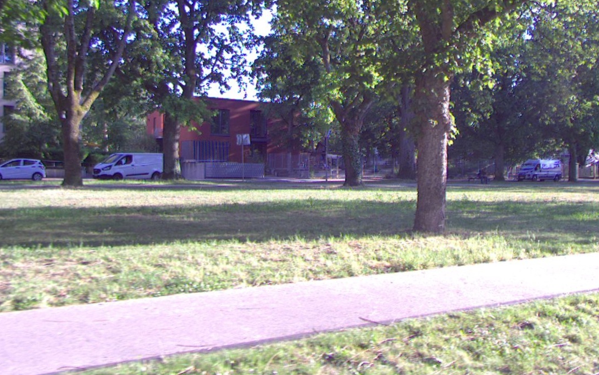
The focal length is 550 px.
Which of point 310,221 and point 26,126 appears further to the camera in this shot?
point 26,126

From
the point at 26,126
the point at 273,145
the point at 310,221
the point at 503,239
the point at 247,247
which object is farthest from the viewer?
the point at 273,145

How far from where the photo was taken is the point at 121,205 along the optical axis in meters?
13.1

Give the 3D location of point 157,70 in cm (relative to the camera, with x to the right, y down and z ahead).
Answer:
(-833, -662, 3240)

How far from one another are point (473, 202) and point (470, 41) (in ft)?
25.0

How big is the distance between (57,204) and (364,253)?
8804 millimetres

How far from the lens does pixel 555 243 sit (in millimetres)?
9233

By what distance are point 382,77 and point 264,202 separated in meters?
5.02

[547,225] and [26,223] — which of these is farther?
[547,225]

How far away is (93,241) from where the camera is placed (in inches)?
322

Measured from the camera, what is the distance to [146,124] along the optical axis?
258ft

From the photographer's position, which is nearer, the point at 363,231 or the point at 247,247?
the point at 247,247

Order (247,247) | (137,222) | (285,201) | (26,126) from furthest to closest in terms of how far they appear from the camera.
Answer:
(26,126), (285,201), (137,222), (247,247)

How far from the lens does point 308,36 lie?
8.20m

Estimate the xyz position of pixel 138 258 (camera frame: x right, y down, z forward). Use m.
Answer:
(-1.96, 0.82, 6.81)

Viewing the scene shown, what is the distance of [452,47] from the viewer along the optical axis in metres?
8.68

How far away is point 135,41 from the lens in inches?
1076

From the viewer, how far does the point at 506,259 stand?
25.7ft

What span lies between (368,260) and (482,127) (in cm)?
4041

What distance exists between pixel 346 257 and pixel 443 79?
4.27 m

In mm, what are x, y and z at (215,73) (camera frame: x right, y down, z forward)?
(-5290, -6999, 35009)

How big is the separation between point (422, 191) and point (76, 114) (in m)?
16.5

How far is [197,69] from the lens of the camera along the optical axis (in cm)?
3418
